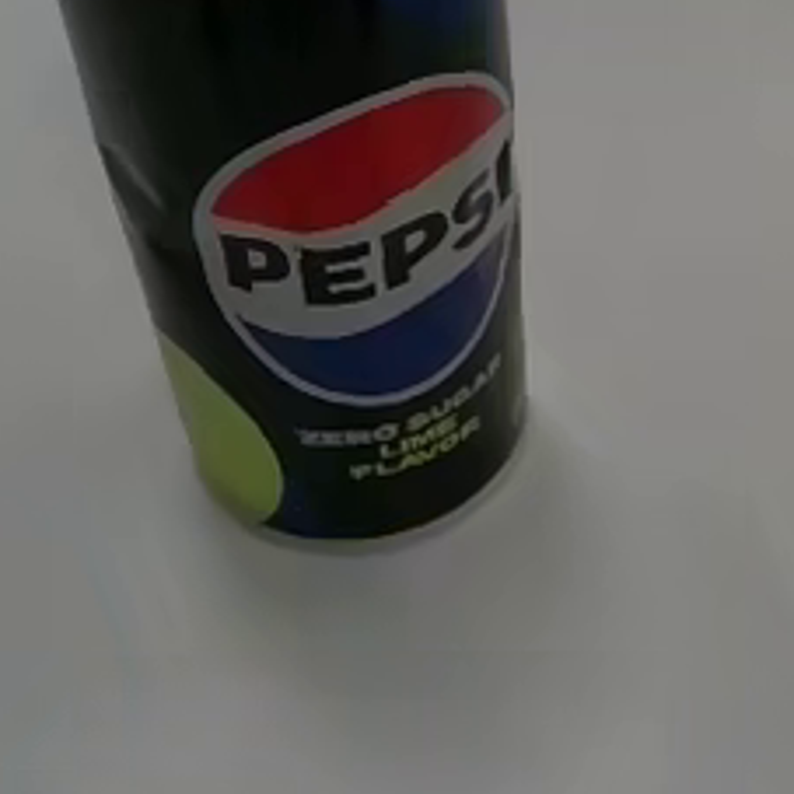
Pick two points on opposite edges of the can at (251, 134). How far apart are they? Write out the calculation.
True size: about 4.8 cm
Edges: (107, 162), (510, 86)
Size in the image = sqrt((510 - 107)^2 + (162 - 86)^2) = 410 px
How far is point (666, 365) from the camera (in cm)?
21.8
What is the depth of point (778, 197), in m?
0.249
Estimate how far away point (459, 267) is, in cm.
17.1
